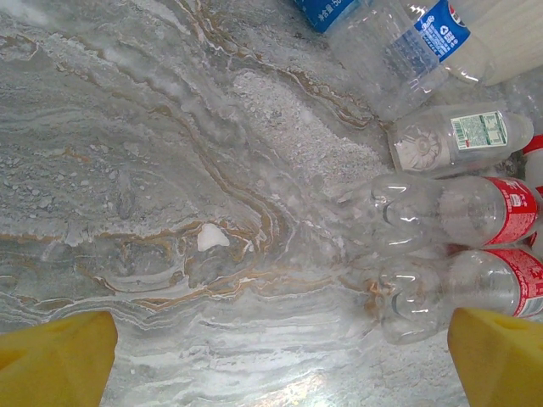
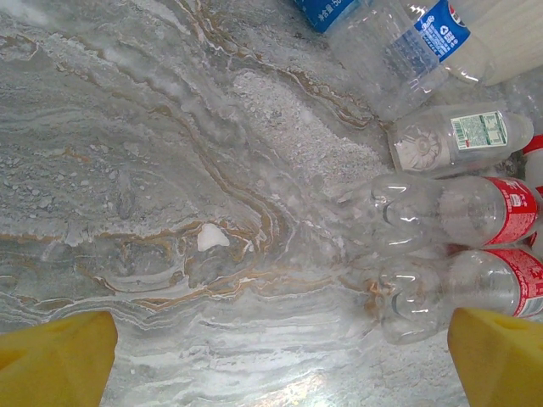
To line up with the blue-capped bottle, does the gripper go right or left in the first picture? right
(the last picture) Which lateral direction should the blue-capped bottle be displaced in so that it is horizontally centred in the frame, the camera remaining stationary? left
